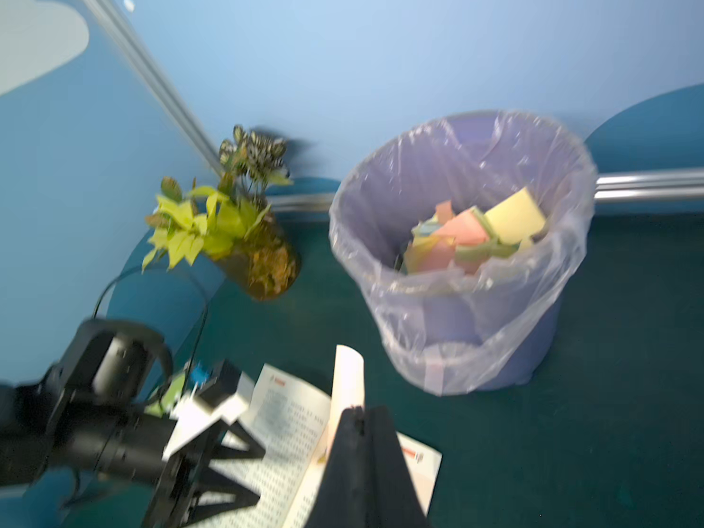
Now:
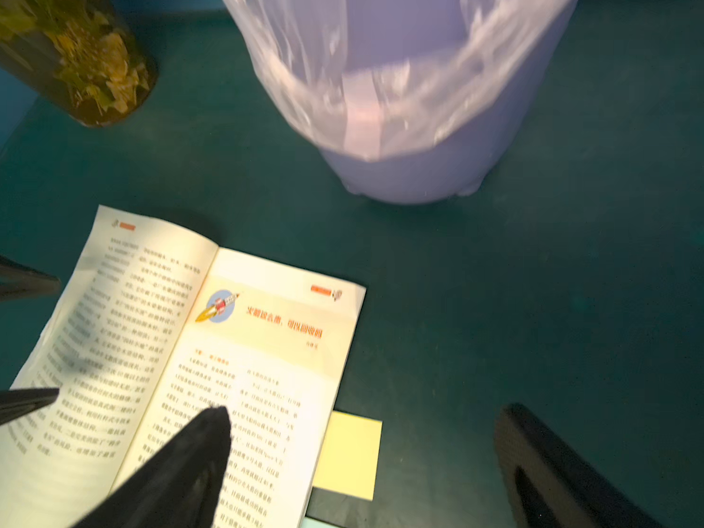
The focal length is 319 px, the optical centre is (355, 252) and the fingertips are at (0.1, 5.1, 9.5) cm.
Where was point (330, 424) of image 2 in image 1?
out of view
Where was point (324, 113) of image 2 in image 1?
[414, 364]
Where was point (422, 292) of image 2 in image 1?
[487, 465]
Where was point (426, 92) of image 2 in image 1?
[466, 359]
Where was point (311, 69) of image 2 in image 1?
[409, 344]
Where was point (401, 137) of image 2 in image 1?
[453, 382]
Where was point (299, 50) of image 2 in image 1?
[403, 336]
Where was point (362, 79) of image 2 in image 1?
[433, 348]
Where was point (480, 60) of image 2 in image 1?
[491, 351]
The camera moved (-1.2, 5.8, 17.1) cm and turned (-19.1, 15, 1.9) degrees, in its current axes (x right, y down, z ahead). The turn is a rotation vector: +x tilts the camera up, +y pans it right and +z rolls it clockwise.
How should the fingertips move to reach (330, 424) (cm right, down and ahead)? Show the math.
Same point in image 1: out of view, so can't triangulate
Estimated depth ≈ 27.6 cm
Right of the camera ≈ -2.2 cm
Down from the camera ≈ 13.9 cm
From the fingertips = (right, down, depth) − fingertips = (-2.2, 13.9, 27.6) − (0.1, 5.1, 9.5) = (-2.3, 8.8, 18.1) cm
Between the fingers? no
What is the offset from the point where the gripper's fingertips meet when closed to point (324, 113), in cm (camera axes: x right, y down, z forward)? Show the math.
Same point in image 1: (414, 364)
Lens distortion: small, but non-square pixels can throw off triangulation
Estimated depth ≈ 14.3 cm
Right of the camera ≈ -1.4 cm
Down from the camera ≈ -5.8 cm
From the fingertips = (right, down, depth) − fingertips = (-1.4, -5.8, 14.3) − (0.1, 5.1, 9.5) = (-1.5, -10.9, 4.8) cm
Between the fingers? no
